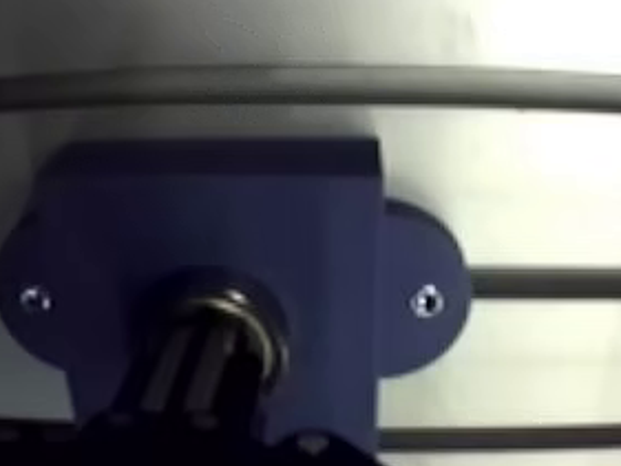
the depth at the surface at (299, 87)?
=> roughly 0.195m
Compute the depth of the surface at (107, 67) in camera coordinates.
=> roughly 0.188m
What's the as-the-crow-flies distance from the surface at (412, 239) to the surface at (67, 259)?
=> roughly 0.079m
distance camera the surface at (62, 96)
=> roughly 0.199m
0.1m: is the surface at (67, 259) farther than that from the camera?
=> yes
